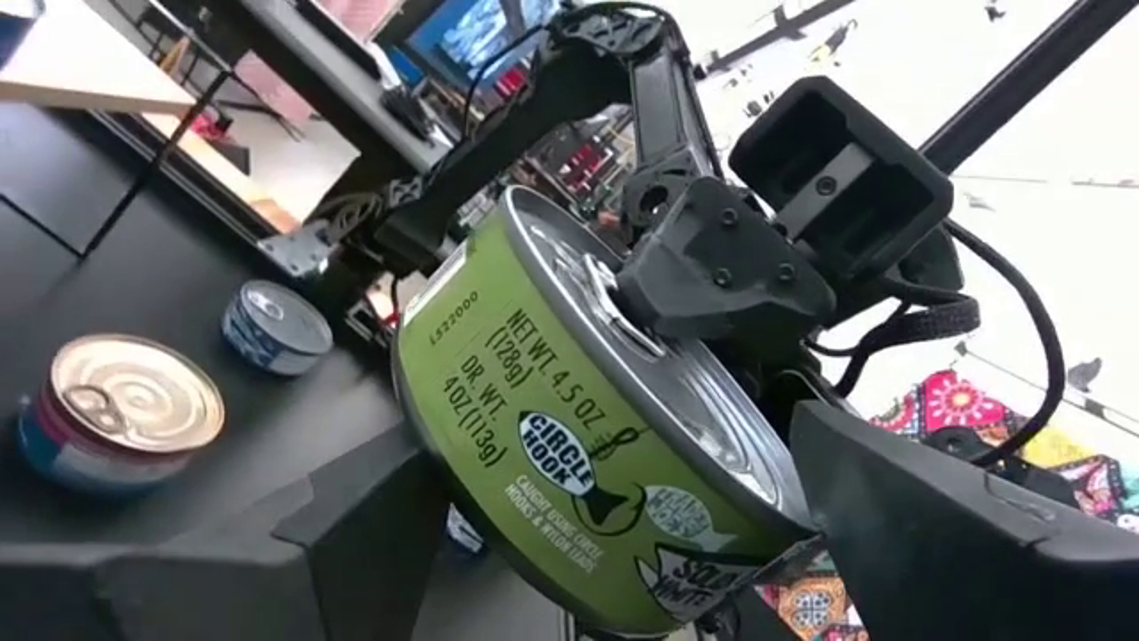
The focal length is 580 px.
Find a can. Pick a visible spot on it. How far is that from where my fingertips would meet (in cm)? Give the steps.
Where the fingertips would meet: pixel (628, 427), depth ≈ 11.0 cm
Can: pixel (570, 447), depth ≈ 8.4 cm
Forward = object depth − fingertip depth = 8.4 − 11.0 = -2.6 cm
Right of the fingertips ≈ -1.1 cm
Down from the fingertips ≈ -0.1 cm
Straight-line distance = √(forward² + right² + down²) = √((-2.6)² + (-1.1)² + (-0.1)²) = 2.8 cm
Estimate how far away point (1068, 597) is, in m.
0.053
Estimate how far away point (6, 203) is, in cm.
40.7
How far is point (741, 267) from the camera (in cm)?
17.7
